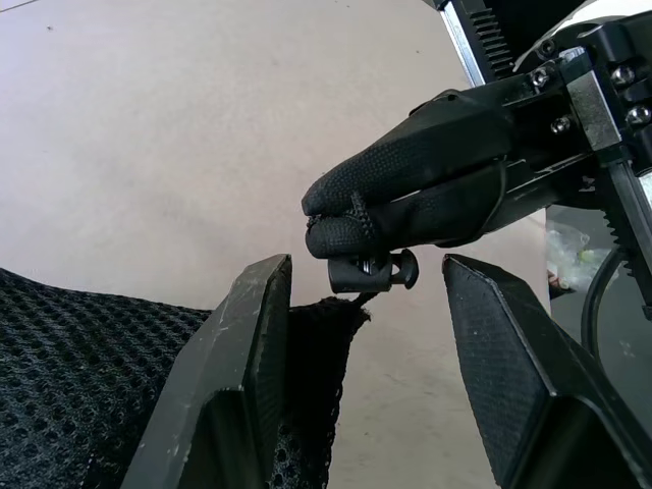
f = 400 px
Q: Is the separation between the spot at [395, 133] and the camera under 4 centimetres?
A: No
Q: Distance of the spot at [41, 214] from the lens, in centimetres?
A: 16.7 centimetres
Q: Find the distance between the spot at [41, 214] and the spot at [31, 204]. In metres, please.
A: 0.007 metres
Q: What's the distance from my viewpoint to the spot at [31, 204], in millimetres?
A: 168 millimetres
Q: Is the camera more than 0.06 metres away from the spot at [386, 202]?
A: Yes
